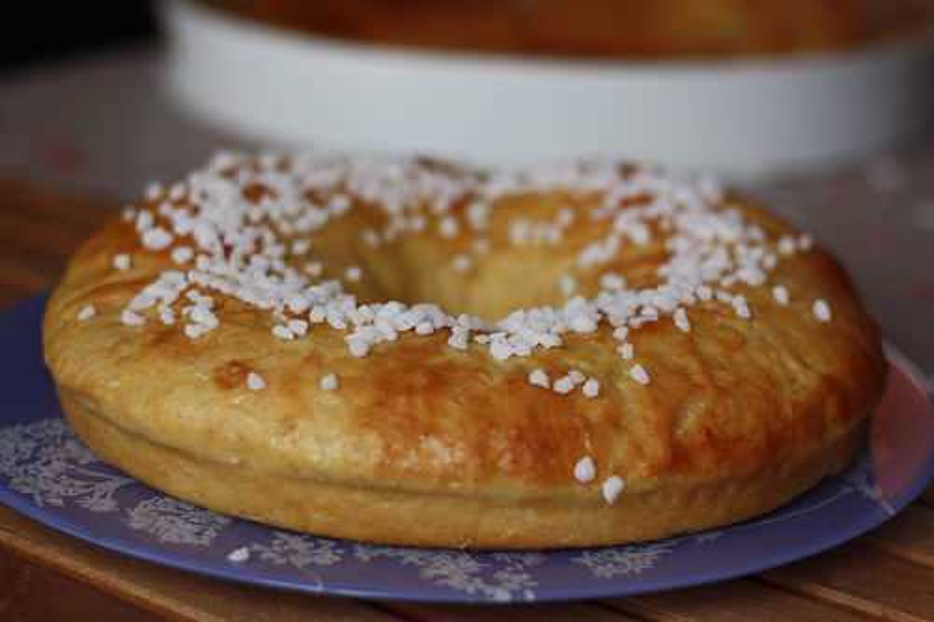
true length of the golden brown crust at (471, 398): 240 mm.
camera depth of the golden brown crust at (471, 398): 625 mm.
